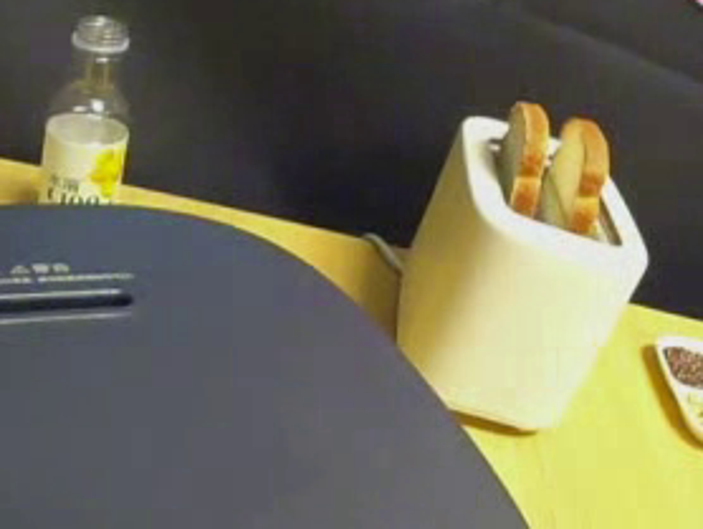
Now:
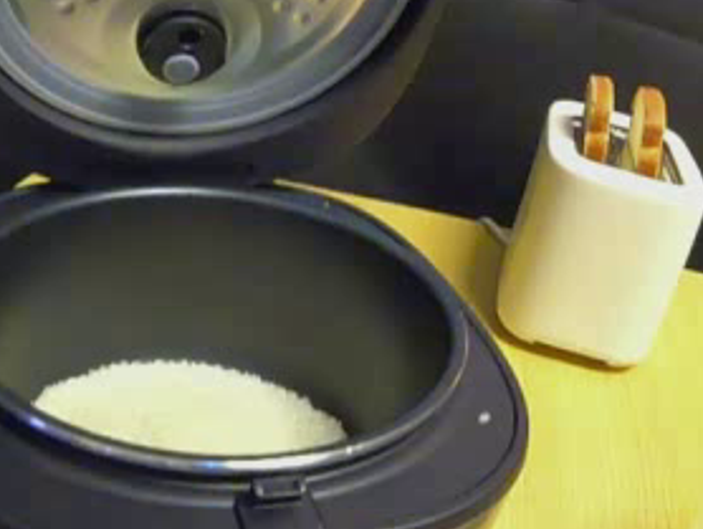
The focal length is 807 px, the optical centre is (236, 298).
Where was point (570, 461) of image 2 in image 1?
out of view
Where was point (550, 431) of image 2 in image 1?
hidden
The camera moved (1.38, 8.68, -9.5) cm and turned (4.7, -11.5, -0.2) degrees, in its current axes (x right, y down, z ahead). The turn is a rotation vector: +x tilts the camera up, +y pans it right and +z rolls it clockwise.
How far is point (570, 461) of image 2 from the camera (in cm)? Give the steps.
In image 1: out of view, so can't triangulate
Depth ~ 47.3 cm
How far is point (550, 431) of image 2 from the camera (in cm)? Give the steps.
In image 1: hidden, so can't triangulate
Depth ~ 50.1 cm
